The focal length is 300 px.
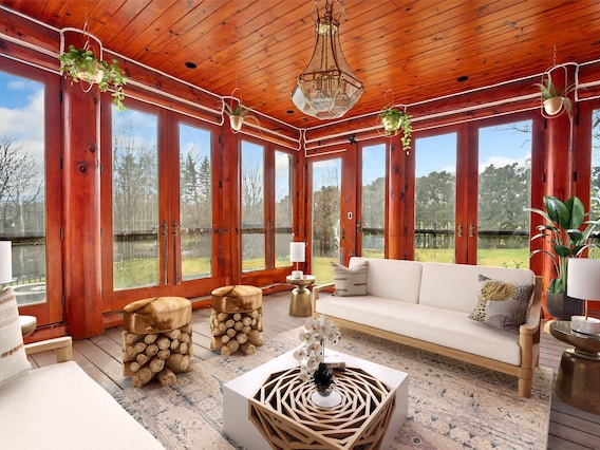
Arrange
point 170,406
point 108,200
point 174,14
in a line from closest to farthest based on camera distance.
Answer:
point 170,406
point 174,14
point 108,200

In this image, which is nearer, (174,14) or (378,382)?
(378,382)

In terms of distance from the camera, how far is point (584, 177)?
3.53 meters

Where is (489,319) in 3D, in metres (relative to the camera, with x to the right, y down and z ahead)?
(1.51, 0.75, 2.37)

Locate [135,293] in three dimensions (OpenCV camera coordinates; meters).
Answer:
(-1.99, 0.83, 3.68)

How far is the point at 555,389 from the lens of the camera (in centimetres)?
217

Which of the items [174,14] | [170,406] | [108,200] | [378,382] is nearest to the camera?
[378,382]

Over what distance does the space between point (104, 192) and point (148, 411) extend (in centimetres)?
248

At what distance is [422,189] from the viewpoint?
4.70m

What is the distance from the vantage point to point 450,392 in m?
2.19

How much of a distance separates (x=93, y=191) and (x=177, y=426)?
8.14ft

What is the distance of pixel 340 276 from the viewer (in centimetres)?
344

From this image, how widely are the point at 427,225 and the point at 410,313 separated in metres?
2.23

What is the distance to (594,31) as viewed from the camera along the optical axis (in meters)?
2.86

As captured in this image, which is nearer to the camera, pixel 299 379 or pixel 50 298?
pixel 299 379

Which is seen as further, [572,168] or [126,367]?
[572,168]

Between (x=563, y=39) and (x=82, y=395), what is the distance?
479 cm

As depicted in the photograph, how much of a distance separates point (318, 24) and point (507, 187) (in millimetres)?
3460

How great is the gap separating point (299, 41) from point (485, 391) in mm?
3528

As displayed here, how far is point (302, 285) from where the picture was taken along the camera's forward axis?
4.08m

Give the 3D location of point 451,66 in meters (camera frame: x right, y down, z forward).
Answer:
(1.81, -1.90, 3.58)

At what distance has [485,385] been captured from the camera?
90.2 inches

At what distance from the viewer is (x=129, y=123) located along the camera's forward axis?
3.67 meters
